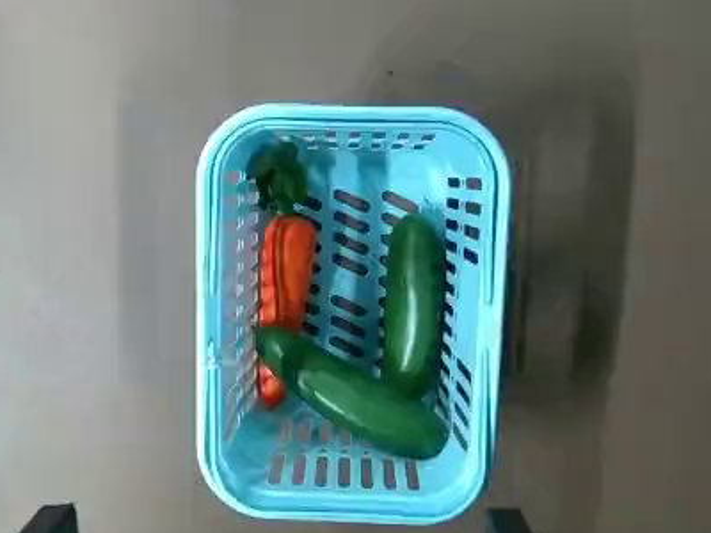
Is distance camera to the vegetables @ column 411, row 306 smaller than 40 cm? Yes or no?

No.

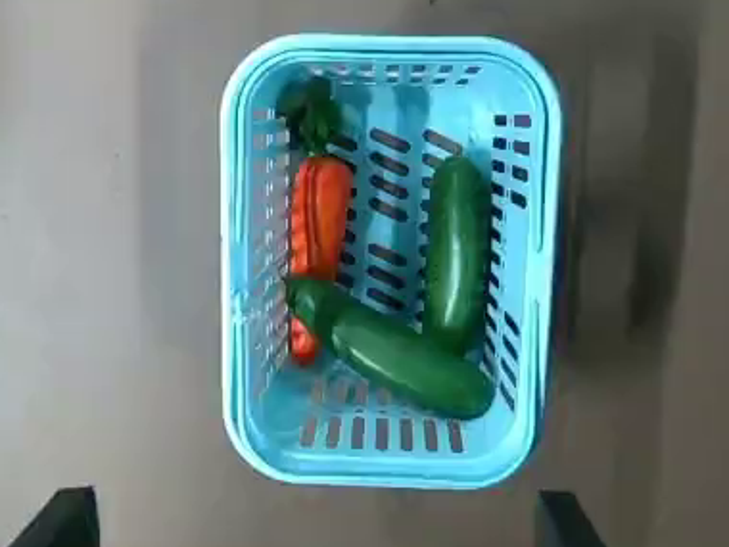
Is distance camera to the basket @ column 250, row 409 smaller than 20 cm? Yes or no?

No.

